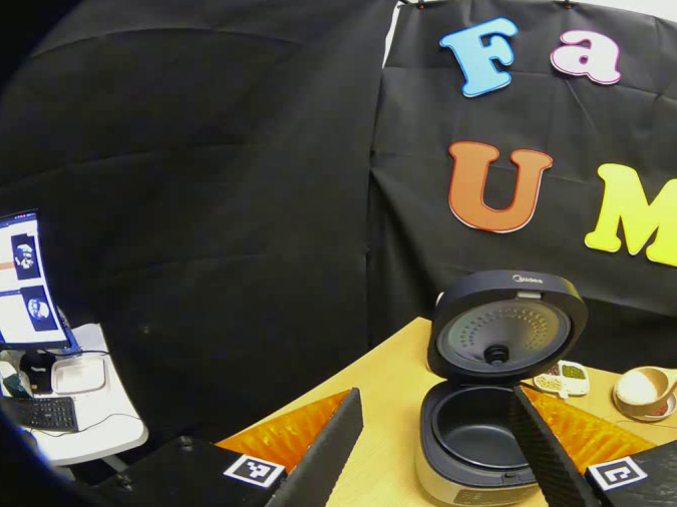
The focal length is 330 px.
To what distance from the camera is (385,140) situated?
0.991m

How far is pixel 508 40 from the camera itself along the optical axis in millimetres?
695

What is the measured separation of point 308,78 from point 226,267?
62.5cm

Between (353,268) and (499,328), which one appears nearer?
(499,328)

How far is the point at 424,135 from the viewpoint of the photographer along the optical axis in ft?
3.037

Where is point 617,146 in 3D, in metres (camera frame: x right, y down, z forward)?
(0.720, -0.353, 0.576)

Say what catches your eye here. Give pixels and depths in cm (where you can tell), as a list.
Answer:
- light wooden counter (392, 496): 35.2 cm
- spoon bowl (647, 387)

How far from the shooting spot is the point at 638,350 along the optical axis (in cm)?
58.6

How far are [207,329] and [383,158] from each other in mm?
794

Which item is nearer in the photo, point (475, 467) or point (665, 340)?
point (475, 467)

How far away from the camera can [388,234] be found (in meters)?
1.054

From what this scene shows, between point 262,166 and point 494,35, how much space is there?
850 mm

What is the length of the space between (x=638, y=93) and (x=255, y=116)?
1055 millimetres

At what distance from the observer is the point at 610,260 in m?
0.633

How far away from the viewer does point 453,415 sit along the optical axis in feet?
1.385

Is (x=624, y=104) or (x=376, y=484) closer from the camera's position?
(x=376, y=484)

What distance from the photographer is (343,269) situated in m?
1.061

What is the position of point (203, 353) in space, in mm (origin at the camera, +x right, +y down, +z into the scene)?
(-407, 303, 819)
